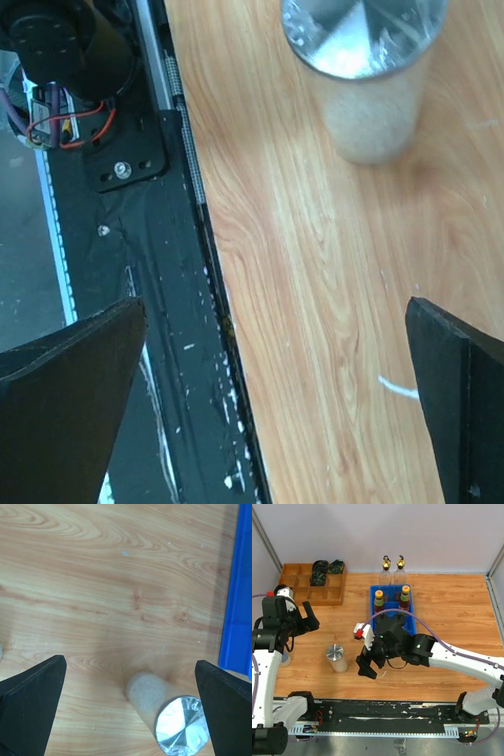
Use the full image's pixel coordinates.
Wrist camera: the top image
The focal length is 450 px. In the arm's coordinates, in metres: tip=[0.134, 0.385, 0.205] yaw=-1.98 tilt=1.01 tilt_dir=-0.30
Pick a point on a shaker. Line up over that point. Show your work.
Shaker: at (365, 63)
Spot straight below the gripper: (327, 308)
Error right in the image ≈ 0.032 m
Error up in the image ≈ 0.099 m
Image right, in the arm's axes = (cos(yaw), sin(yaw)) = (cos(-1.98), sin(-1.98)) = (-0.398, -0.917)
Image up, in the arm's axes = (-sin(yaw), cos(yaw)) = (0.917, -0.398)
Move = error right × image right + error up × image up = 0.032 × (-0.398, -0.917) + 0.099 × (0.917, -0.398) = (0.078, -0.069) m
Goal = tip + move = (0.134, 0.385) + (0.078, -0.069) = (0.212, 0.316) m
Length of the move = √(0.078² + (-0.069)²) = 0.104 m
Lined up already (within 0.02 m)? 0.104 ≥ 0.02, so no
